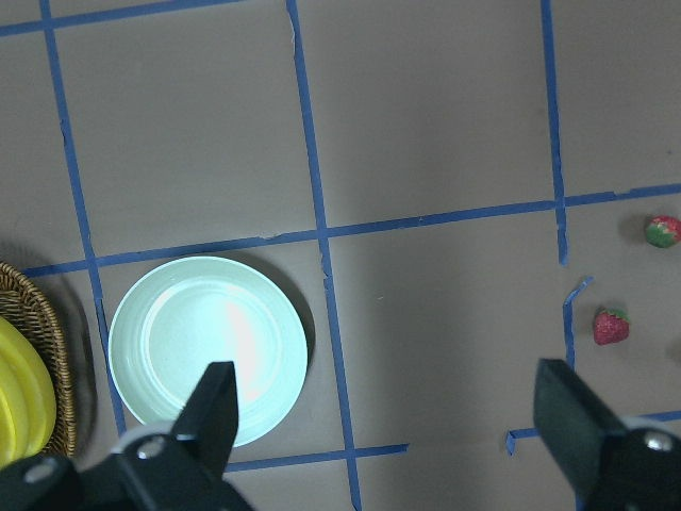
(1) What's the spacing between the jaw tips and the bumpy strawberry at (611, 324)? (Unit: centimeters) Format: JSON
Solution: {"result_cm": 40.7}
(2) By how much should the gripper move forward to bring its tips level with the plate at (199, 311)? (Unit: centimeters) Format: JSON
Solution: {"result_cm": 33.2}
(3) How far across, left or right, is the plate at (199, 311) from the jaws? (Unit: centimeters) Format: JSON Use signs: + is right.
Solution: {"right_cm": -17.1}
